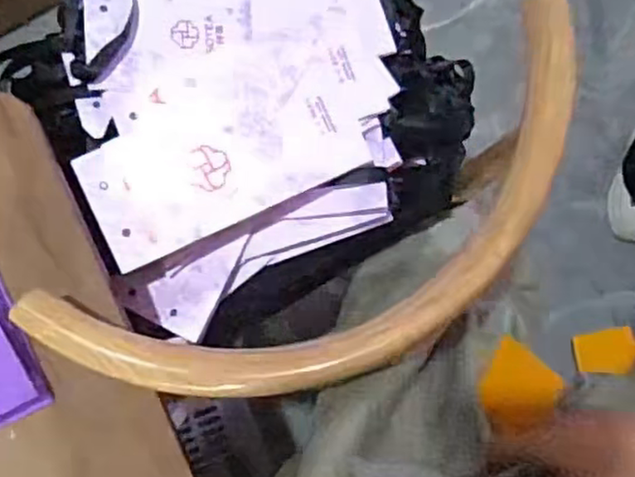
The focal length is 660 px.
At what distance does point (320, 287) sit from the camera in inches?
31.52

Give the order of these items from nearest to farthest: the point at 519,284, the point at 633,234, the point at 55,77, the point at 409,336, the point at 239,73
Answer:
the point at 409,336 → the point at 239,73 → the point at 55,77 → the point at 519,284 → the point at 633,234

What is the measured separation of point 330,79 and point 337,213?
0.135 meters

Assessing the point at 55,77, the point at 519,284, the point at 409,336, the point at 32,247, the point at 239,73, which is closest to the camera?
the point at 409,336

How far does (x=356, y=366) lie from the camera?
509 mm

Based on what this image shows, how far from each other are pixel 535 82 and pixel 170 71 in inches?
14.18

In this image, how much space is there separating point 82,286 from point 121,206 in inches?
3.74

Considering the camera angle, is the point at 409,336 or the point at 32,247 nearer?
the point at 409,336

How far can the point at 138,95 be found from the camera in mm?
674

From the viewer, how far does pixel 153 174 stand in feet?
2.057

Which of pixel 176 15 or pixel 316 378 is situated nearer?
pixel 316 378

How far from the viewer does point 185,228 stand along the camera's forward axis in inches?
24.97

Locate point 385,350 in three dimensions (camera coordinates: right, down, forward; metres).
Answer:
(0.052, 0.085, 0.503)

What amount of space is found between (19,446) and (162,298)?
0.626 feet

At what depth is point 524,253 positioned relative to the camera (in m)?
0.973

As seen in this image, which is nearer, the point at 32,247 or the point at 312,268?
the point at 32,247

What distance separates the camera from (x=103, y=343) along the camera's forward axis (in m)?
0.508

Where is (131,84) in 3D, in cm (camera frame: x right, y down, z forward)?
(-19.3, -16.1, 68.1)

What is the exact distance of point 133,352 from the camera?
20.14 inches

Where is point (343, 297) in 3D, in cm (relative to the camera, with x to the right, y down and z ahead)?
(3.2, 7.2, 80.8)

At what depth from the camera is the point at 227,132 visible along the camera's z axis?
0.637 meters

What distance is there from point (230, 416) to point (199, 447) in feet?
0.127

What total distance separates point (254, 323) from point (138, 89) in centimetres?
30.2
